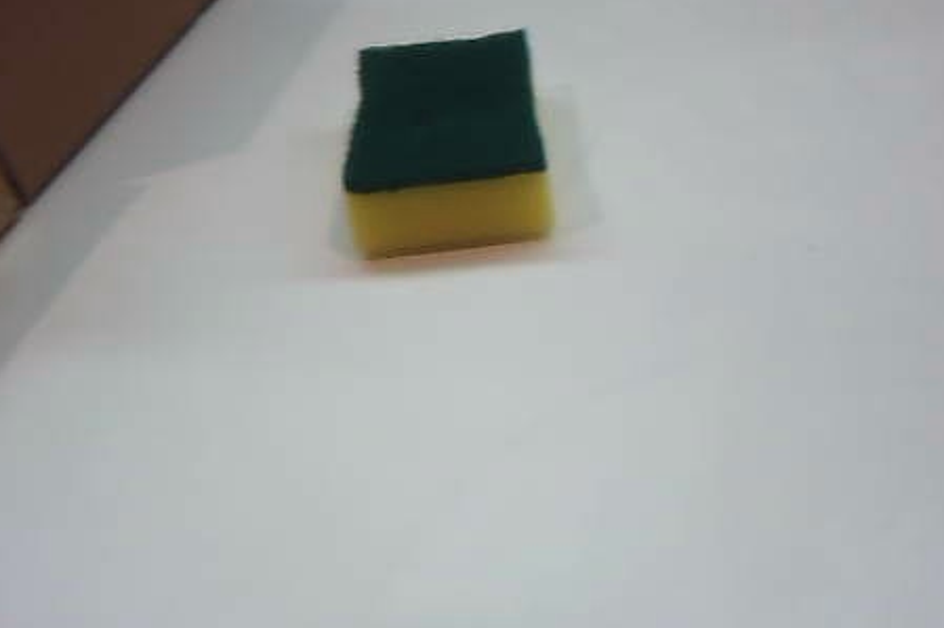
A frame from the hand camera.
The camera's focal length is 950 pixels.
Am I right that the sponge is wider than 2.9 cm? (yes/no)
=> Yes.
How far from the camera would you say the sponge is, in centimeters? Round it. Just the number.
=> 32
